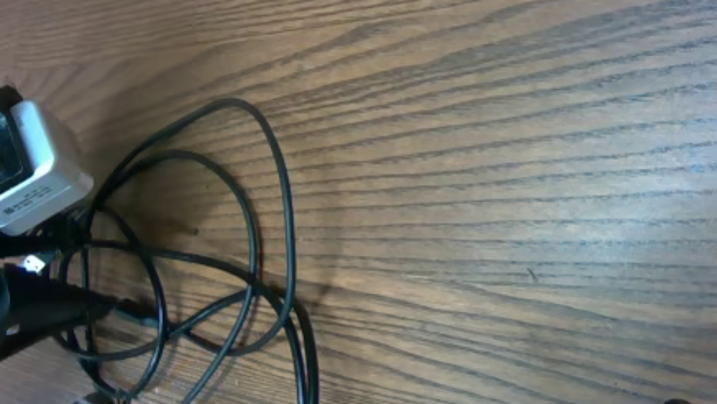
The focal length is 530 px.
Give the 3D distance separating the surface at [538, 368] and the surface at [33, 137]. approximately 22.4 centimetres
Where along the depth axis is the surface at [7, 115], counting from the camera? approximately 22.6 centimetres
How far does the surface at [579, 252] lie from the point of view of this shot? approximately 20.3 centimetres
If you measured from the camera, would the surface at [538, 368] or the surface at [392, 314] be closer? the surface at [538, 368]
The surface at [392, 9] farther than the surface at [33, 137] by? approximately 3.4 centimetres
Range to the surface at [542, 55]? approximately 21.8 centimetres
What's the as-the-crow-flies distance from the surface at [392, 314] to the surface at [579, 252]? approximately 8.8 centimetres
How far from the surface at [7, 115] is the surface at [392, 9]? approximately 17.1 centimetres
